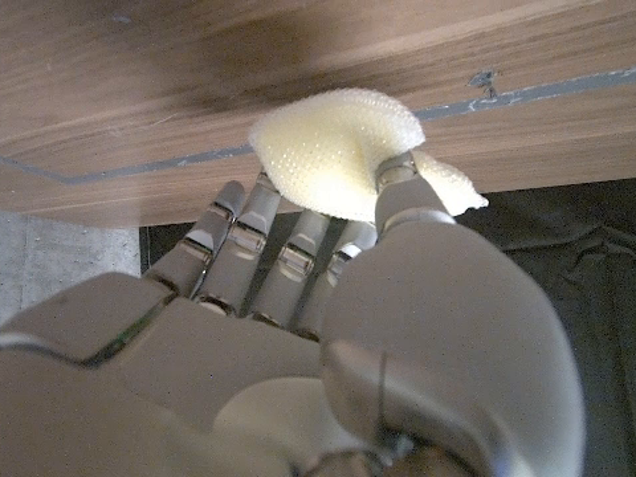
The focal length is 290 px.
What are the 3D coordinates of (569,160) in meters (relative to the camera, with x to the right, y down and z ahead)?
(0.263, -0.075, 0.352)

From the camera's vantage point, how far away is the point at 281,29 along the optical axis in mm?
145

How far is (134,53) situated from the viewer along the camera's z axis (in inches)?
5.80

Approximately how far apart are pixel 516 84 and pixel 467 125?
48mm

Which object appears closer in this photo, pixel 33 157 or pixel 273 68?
pixel 273 68

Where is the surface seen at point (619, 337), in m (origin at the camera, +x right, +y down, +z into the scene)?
(0.329, 0.102, 0.367)

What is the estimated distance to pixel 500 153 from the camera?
316 millimetres

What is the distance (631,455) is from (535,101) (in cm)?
37.0

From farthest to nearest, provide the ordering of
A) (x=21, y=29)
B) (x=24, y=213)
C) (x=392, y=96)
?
1. (x=24, y=213)
2. (x=392, y=96)
3. (x=21, y=29)

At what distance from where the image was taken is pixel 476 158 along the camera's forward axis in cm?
32.5

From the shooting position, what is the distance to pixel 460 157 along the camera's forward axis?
319 mm

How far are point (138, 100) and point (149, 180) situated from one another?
0.16 metres

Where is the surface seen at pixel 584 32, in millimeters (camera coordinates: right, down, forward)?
(135, -97, 173)

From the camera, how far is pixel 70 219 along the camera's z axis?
46.4 centimetres

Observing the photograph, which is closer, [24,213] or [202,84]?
[202,84]

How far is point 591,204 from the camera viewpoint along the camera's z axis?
0.40 meters

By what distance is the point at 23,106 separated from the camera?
0.579ft

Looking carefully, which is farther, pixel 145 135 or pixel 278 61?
pixel 145 135

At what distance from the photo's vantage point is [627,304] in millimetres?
370

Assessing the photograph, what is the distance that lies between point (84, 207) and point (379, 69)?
445mm

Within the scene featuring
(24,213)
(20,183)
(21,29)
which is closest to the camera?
(21,29)

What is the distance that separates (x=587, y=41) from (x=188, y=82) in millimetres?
221

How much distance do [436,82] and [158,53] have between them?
0.17m
